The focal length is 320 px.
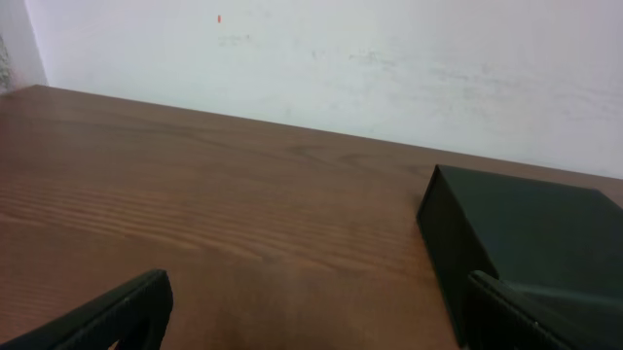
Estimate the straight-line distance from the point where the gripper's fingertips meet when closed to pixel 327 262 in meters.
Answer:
0.24

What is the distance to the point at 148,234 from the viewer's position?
1.042ft

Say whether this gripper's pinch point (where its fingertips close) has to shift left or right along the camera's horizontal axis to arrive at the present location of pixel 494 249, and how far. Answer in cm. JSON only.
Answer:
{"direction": "right", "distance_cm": 14.5}

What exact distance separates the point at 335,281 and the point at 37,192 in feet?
1.11

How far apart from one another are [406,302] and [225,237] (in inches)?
7.54

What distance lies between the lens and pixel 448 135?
2.022 feet

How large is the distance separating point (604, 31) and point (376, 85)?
371 mm

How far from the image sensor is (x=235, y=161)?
461 millimetres

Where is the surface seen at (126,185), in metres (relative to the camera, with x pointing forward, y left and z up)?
(0.379, 0.228, -0.012)

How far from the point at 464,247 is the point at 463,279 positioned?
0.03 meters

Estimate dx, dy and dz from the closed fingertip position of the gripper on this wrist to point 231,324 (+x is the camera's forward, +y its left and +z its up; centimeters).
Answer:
(15.8, 6.6, -8.6)

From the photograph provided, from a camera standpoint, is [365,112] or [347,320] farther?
[365,112]

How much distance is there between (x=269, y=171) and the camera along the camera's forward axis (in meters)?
0.46

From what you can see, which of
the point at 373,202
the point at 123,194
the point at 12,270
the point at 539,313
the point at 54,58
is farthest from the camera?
the point at 54,58

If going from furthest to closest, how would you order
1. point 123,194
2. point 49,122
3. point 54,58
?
point 54,58 > point 49,122 > point 123,194

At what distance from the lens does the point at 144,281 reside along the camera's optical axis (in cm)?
8.3

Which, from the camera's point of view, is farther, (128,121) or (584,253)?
(128,121)

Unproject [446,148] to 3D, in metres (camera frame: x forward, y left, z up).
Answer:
(0.629, -0.262, 0.054)

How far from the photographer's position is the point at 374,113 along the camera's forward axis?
603 mm

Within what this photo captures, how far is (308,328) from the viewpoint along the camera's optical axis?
26.0 centimetres

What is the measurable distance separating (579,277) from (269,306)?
246 millimetres

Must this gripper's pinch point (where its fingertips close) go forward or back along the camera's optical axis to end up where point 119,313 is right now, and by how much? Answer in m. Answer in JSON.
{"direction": "back", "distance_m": 0.024}

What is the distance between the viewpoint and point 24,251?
0.915 feet

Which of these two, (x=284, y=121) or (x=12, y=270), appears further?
(x=284, y=121)

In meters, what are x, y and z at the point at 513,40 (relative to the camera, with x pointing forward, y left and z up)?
(0.524, -0.333, 0.226)

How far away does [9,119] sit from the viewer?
468 mm

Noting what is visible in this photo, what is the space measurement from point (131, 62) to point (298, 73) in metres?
0.31
